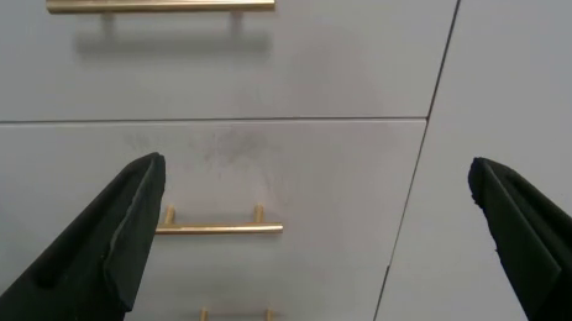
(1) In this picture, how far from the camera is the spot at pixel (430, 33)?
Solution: Its depth is about 28.0 cm.
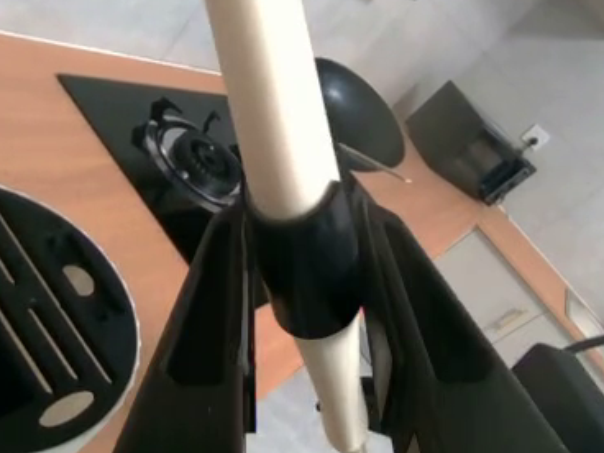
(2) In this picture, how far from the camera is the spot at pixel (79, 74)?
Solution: Its depth is about 70.9 cm.
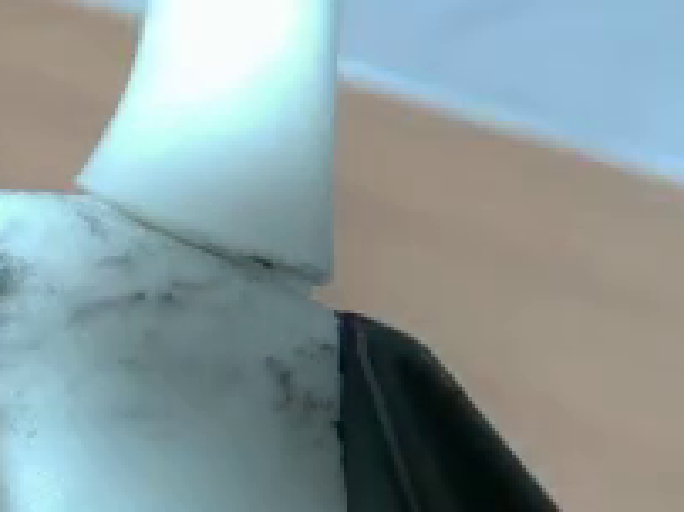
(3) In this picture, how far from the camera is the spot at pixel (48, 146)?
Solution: Its depth is about 68.7 cm.
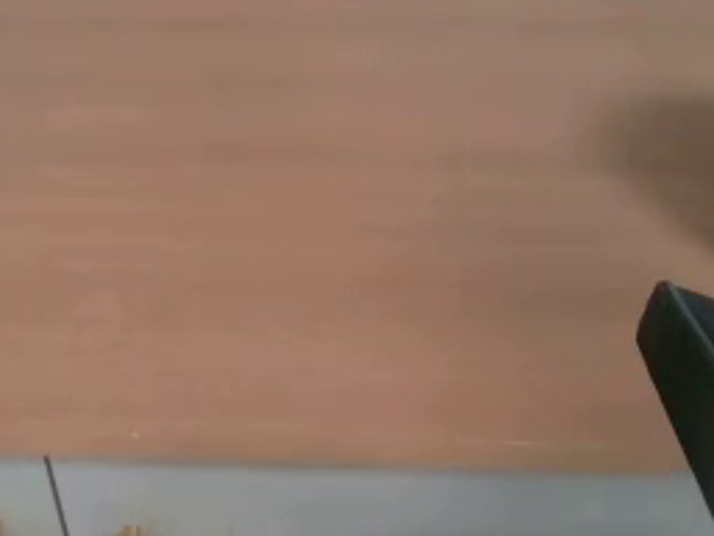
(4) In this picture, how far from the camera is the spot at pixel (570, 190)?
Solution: Its depth is about 55.4 cm.
